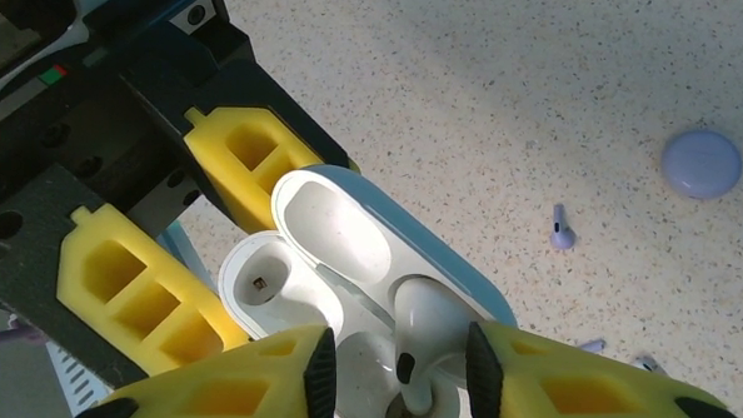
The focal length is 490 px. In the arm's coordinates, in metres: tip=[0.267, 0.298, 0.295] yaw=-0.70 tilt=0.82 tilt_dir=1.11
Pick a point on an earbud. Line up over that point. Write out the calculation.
Earbud: pixel (432, 317)
Where the gripper would land: (401, 347)
Gap right in the picture ≈ 0.006 m
Gap up in the picture ≈ 0.005 m
Picture right, in the arm's axes = (cos(yaw), sin(yaw)) = (cos(-0.70), sin(-0.70)) = (0.765, -0.644)
Picture up, in the arm's axes = (-sin(yaw), cos(yaw)) = (0.644, 0.765)
Move = gap right * picture right + gap up * picture up = 0.006 * (0.765, -0.644) + 0.005 * (0.644, 0.765) = (0.008, 0.000) m
Target = tip + move = (0.267, 0.298) + (0.008, 0.000) = (0.275, 0.298) m
Length of the move = sqrt(0.008^2 + 0.000^2) = 0.008 m
Lined up to begin with (within 0.02 m)? 0.008 < 0.02, so yes
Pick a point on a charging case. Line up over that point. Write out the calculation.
Charging case: pixel (337, 259)
Where the gripper would land: (401, 347)
Gap right in the picture ≈ -0.013 m
Gap up in the picture ≈ 0.017 m
Picture right, in the arm's axes = (cos(yaw), sin(yaw)) = (cos(-0.70), sin(-0.70)) = (0.765, -0.644)
Picture up, in the arm's axes = (-sin(yaw), cos(yaw)) = (0.644, 0.765)
Move = gap right * picture right + gap up * picture up = -0.013 * (0.765, -0.644) + 0.017 * (0.644, 0.765) = (0.001, 0.021) m
Target = tip + move = (0.267, 0.298) + (0.001, 0.021) = (0.268, 0.319) m
Length of the move = sqrt(0.001^2 + 0.021^2) = 0.021 m
Lined up to begin with (within 0.02 m)? 0.021 >= 0.02, so no
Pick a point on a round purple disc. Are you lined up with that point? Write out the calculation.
Round purple disc: pixel (701, 160)
Where the gripper would land: (401, 347)
Gap right in the picture ≈ 0.147 m
Gap up in the picture ≈ 0.114 m
Picture right, in the arm's axes = (cos(yaw), sin(yaw)) = (cos(-0.70), sin(-0.70)) = (0.765, -0.644)
Picture up, in the arm's axes = (-sin(yaw), cos(yaw)) = (0.644, 0.765)
Move = gap right * picture right + gap up * picture up = 0.147 * (0.765, -0.644) + 0.114 * (0.644, 0.765) = (0.186, -0.007) m
Target = tip + move = (0.267, 0.298) + (0.186, -0.007) = (0.453, 0.291) m
Length of the move = sqrt(0.186^2 + (-0.007)^2) = 0.186 m
Lined up (within 0.02 m)? 0.186 >= 0.02, so no
